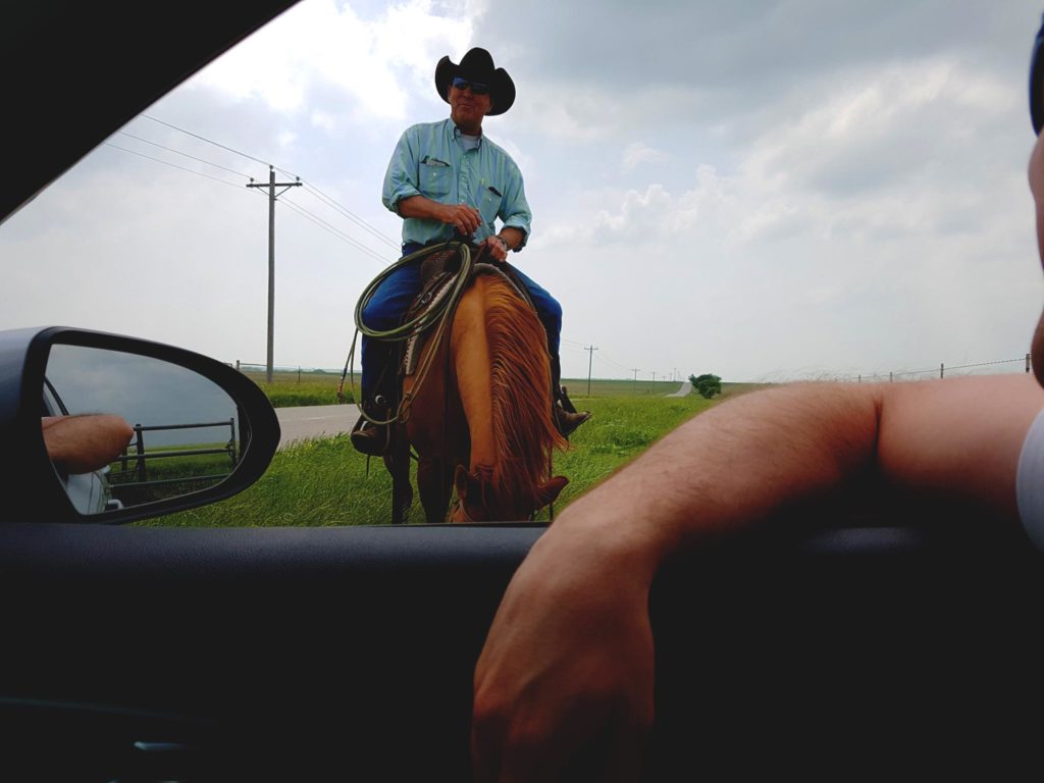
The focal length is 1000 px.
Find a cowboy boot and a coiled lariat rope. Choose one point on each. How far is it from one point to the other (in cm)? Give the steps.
Cowboy boot: pixel (378, 411), depth ~ 426.6 cm
Coiled lariat rope: pixel (408, 327), depth ~ 386.6 cm
Gap in the image plane ~ 38.0 cm
Depth gap = 426.6 - 386.6 = 40.0 cm
Total distance = sqrt(gap in the image plane**2 + depth gap**2) = sqrt(38.0**2 + 40.0**2) = 55.2 cm
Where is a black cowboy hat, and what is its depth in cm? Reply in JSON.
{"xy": [477, 73], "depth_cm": 452.2}
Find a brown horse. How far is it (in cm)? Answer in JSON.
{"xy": [482, 414], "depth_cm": 351.7}
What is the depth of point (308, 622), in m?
1.87
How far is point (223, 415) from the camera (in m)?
2.38
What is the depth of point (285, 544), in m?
1.90
